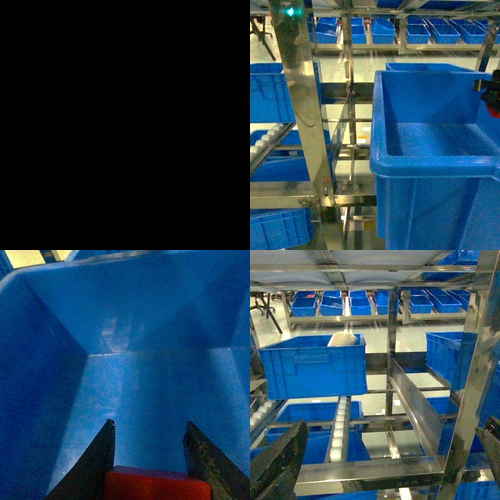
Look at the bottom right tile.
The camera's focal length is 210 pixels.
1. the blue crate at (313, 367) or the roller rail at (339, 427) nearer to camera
roller rail
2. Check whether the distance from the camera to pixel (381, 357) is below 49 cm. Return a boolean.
false
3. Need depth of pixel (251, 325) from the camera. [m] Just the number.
0.926
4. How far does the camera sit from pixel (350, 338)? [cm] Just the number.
90.4
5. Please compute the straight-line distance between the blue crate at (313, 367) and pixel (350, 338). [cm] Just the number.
30.8
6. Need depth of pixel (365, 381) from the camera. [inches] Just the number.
27.0
